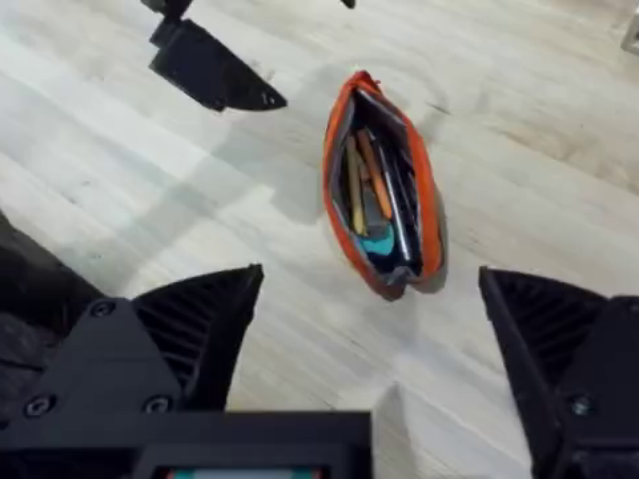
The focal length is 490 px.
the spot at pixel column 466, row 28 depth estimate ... 0.580 m
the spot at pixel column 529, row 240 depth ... 0.470 m
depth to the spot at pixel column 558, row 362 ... 0.120 m
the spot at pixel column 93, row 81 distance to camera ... 0.682 m
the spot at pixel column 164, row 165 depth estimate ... 0.605 m
